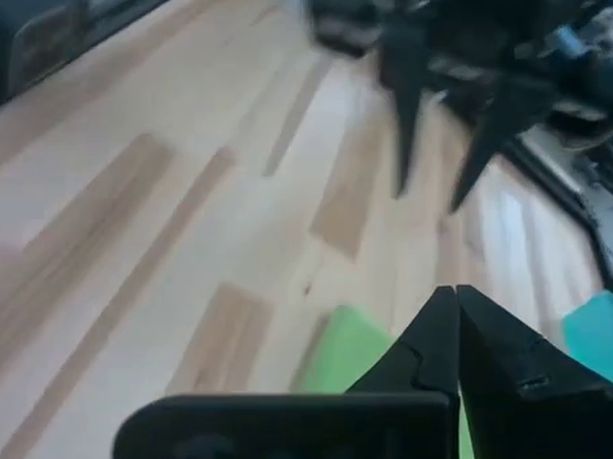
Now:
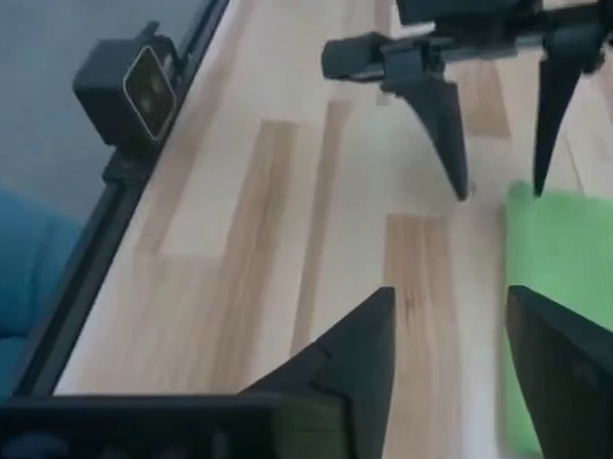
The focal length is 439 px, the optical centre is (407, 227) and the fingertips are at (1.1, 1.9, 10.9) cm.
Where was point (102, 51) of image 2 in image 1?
out of view
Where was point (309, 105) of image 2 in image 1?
[200, 141]
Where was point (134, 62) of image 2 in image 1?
[50, 11]
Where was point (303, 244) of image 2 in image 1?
[126, 271]
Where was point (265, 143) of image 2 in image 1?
[136, 155]
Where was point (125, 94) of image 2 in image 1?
[14, 30]
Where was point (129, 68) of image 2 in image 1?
[40, 15]
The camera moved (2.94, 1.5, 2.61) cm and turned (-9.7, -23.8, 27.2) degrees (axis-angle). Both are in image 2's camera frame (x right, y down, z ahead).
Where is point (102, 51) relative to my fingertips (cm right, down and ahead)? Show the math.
In image 1: out of view, so can't triangulate
Depth ~ 23.8 cm
Right of the camera ~ -16.8 cm
Down from the camera ~ -9.7 cm
Offset = (right, down, depth) - fingertips = (-16.8, -9.7, 23.8) - (1.1, 1.9, 10.9) = (-17.9, -11.6, 12.9) cm
Between the fingers? no
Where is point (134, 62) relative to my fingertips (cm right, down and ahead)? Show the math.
In image 1: (50, 11)
Lens distortion: small
With the camera's turn undone = (50, 11) rotated by (9.7, 23.8, -27.2) degrees = (211, 100)
Shift in x = 211 - 134 = 77 px
Pixels from centre = 211 - 407 = -196 px
Depth = (focal length * move right - pixels from centre * move ahead) / shift = (439 * 2.94 - (-196) * 2.61) / 77 = (1290.66 - (-511.56)) / 77 = 1802.22 / 77 = 23.4 cm
Right of the camera ~ -14.8 cm
Down from the camera ~ -8.9 cm
Offset = (right, down, depth) - fingertips = (-14.8, -8.9, 23.4) - (1.1, 1.9, 10.9) = (-15.9, -10.8, 12.5) cm
Between the fingers? no
